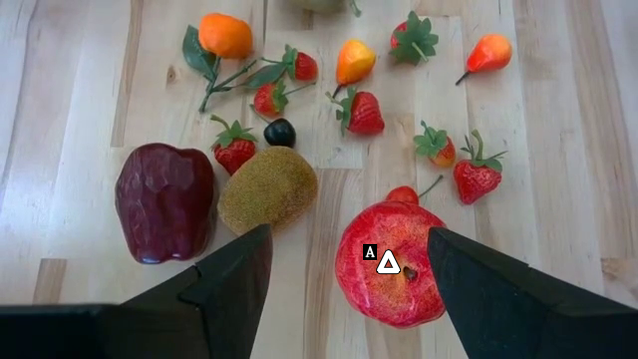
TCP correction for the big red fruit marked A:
right 27mm, down 49mm
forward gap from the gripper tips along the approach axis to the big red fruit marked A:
61mm
